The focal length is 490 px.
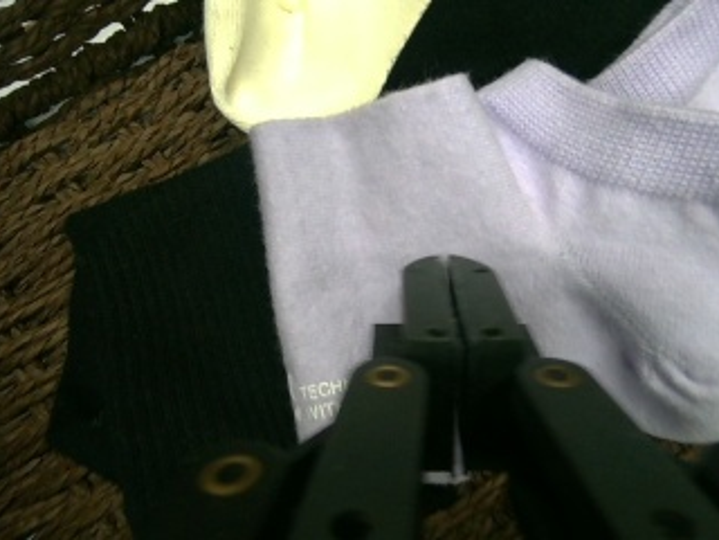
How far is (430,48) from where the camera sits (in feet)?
0.353

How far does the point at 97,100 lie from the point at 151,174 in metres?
0.029

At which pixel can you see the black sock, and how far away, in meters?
(176, 327), 0.111 meters

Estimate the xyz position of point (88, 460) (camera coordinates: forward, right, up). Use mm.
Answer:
(106, -57, -40)

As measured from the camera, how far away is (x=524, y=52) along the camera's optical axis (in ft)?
0.331

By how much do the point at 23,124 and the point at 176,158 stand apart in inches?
1.89

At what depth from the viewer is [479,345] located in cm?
7.5

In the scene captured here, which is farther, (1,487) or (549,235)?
(1,487)

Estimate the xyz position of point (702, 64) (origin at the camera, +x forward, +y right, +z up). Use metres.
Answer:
(0.087, 0.064, 0.039)

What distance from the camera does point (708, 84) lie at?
0.291ft

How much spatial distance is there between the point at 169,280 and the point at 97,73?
7.9 cm

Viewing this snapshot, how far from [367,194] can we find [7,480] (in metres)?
0.121

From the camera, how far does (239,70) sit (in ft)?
0.431

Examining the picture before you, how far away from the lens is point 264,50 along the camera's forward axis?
133mm

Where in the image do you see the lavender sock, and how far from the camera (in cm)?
(614, 223), 9.4 cm

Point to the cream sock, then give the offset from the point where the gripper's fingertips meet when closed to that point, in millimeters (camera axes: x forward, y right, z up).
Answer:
[297,50], offset (21, -34, 67)

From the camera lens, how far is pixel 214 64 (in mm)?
129

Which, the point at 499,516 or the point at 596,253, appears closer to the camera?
the point at 596,253

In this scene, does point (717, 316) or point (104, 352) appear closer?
point (717, 316)

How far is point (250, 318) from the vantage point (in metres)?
0.110
